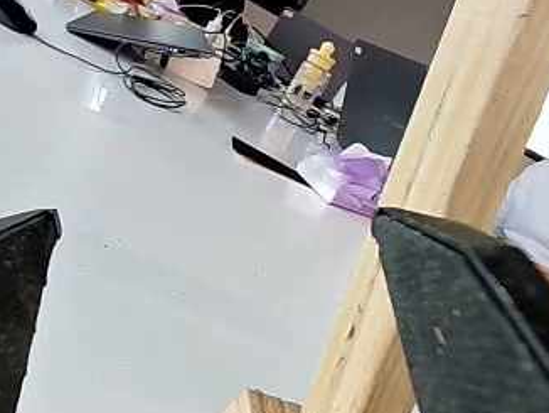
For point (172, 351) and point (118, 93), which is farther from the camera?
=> The farther one is point (118, 93).
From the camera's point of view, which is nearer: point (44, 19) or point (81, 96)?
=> Point (81, 96) is closer to the camera.
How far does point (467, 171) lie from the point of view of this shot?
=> It's 0.166 metres away.
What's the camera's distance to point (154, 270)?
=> Roughly 0.314 metres from the viewpoint.
